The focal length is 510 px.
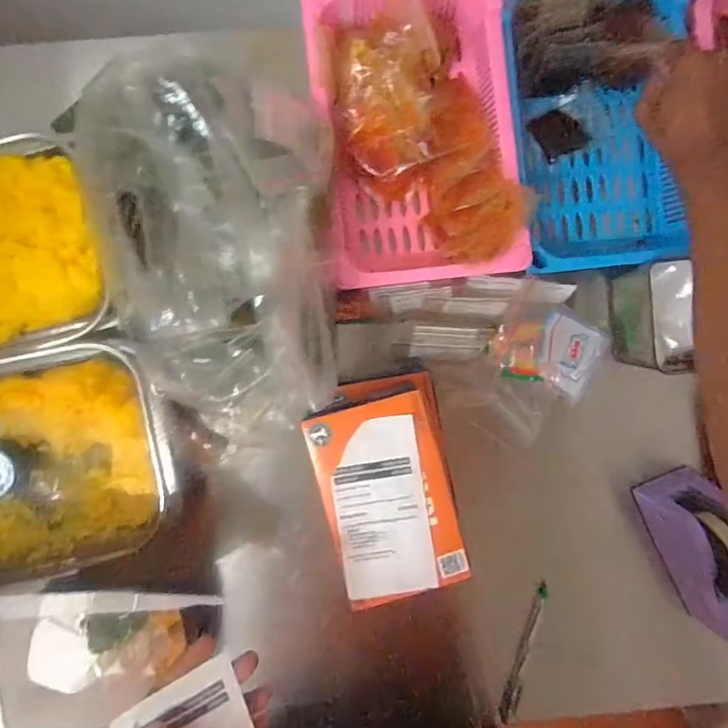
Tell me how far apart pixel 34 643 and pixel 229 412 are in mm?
328

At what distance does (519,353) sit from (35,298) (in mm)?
506

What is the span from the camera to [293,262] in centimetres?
42.5

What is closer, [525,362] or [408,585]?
[408,585]

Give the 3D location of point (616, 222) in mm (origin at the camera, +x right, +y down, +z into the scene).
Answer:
(287, -163, 556)

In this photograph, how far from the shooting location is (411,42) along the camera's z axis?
46.7cm

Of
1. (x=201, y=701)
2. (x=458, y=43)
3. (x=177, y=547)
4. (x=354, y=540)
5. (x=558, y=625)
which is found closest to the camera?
(x=201, y=701)

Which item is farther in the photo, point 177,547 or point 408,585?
point 177,547

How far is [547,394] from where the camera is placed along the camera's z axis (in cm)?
56.1

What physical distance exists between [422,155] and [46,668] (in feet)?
2.081

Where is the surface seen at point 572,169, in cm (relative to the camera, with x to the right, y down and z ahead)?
(23.5, -21.9, 54.4)

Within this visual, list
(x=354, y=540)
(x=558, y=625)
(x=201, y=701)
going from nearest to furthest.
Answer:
1. (x=201, y=701)
2. (x=354, y=540)
3. (x=558, y=625)

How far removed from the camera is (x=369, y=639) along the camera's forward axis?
0.624m

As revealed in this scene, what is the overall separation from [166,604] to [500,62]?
0.663 meters

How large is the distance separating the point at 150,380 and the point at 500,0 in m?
0.514

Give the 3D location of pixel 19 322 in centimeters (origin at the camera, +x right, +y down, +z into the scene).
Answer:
(-34.9, -4.5, 51.2)

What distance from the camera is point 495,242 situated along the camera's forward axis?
1.564 ft

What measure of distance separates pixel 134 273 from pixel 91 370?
4.49 inches

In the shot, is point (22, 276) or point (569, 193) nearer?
point (22, 276)

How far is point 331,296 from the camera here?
1.527 ft

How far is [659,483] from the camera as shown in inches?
21.74

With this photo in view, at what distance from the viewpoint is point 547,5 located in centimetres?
46.1

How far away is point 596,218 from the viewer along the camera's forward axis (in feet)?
1.822
